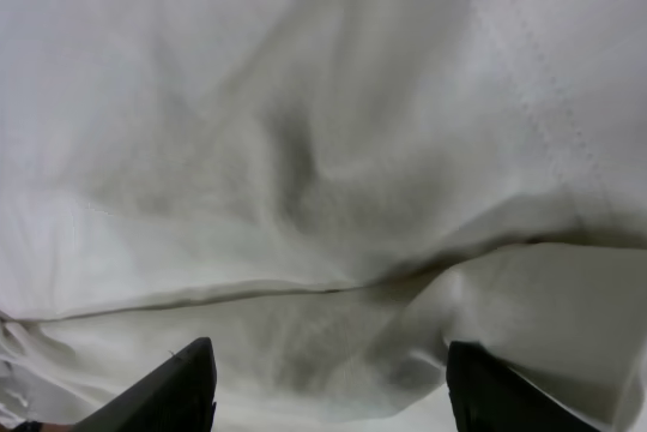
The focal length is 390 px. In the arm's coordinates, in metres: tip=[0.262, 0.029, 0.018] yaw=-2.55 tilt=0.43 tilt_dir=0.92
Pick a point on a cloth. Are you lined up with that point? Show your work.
Cloth: at (254, 156)
Spot straight below the gripper: (379, 283)
Offset right in the image ≈ -0.042 m
Offset up in the image ≈ 0.032 m
Image right, in the arm's axes = (cos(yaw), sin(yaw)) = (cos(-2.55), sin(-2.55)) = (-0.830, -0.558)
Image up, in the arm's axes = (-sin(yaw), cos(yaw)) = (0.558, -0.830)
Move = offset right * image right + offset up * image up = -0.042 * (-0.830, -0.558) + 0.032 * (0.558, -0.830) = (0.053, -0.003) m
New position = tip + move = (0.262, 0.029) + (0.053, -0.003) = (0.315, 0.026) m
Length of the move = sqrt(0.053^2 + (-0.003)^2) = 0.053 m
Lined up (within 0.02 m)? 0.053 >= 0.02, so no
